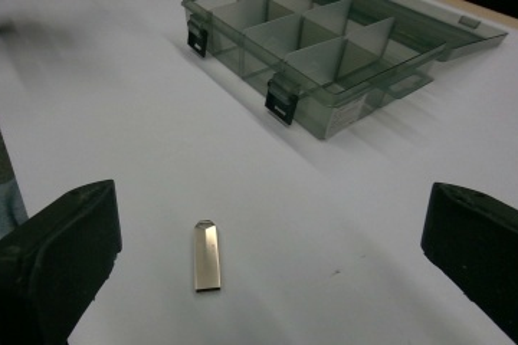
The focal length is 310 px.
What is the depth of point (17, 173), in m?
0.20
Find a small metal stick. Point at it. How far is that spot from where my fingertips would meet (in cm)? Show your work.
Where the fingertips would meet: at (268, 196), depth ≈ 11.2 cm
Small metal stick: at (205, 258), depth ≈ 16.2 cm
Ahead = object depth − fingertip depth = 16.2 − 11.2 = 5.0 cm
Right of the fingertips ≈ -2.9 cm
Down from the fingertips ≈ 3.6 cm
Total distance = √(ahead² + right² + down²) = √(5.0² + (-2.9)² + 3.6²) = 6.8 cm
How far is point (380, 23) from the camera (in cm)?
25.6
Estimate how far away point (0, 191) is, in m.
0.29
